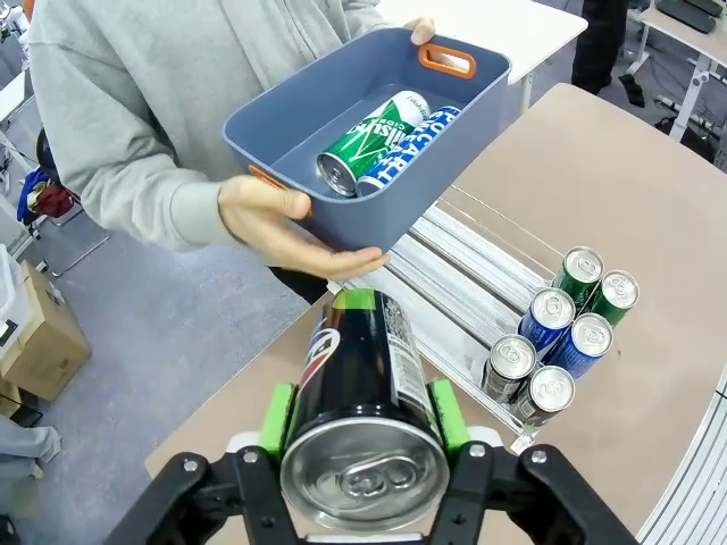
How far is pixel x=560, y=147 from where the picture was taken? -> Looks like 73.5 centimetres.
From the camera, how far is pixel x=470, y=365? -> Depth: 54.3 centimetres.
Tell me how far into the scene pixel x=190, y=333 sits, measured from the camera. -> Roughly 168.6 centimetres.
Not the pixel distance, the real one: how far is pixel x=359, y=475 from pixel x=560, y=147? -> It comes to 80.9 centimetres.
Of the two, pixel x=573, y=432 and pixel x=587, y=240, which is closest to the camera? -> Closer: pixel x=573, y=432
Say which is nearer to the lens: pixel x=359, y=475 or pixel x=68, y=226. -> Pixel x=359, y=475 is nearer.
